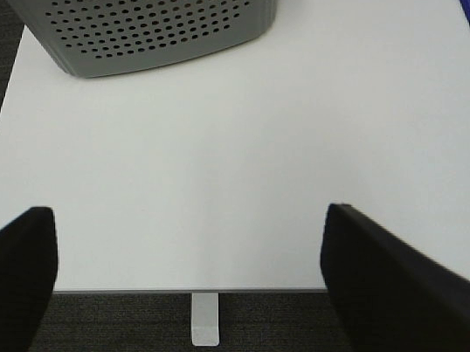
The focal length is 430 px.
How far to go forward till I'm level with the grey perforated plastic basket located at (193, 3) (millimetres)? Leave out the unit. 271
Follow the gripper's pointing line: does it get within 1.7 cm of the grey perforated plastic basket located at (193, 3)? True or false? False
